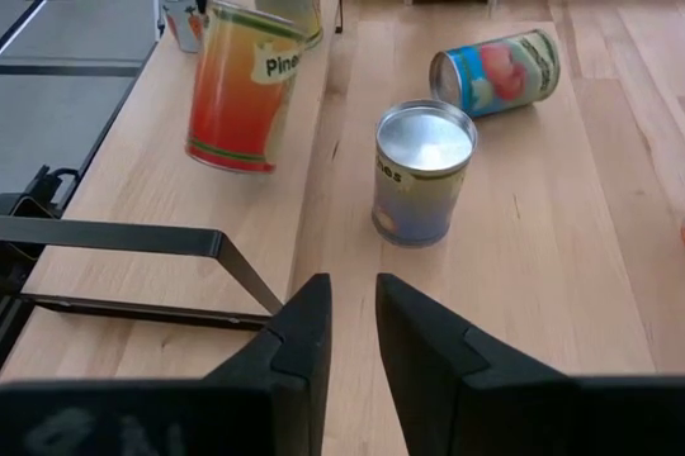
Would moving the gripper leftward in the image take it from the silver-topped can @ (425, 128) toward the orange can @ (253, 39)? yes
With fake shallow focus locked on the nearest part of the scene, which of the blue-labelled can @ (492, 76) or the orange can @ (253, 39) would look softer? the blue-labelled can
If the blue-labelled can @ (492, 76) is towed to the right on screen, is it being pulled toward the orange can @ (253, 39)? no
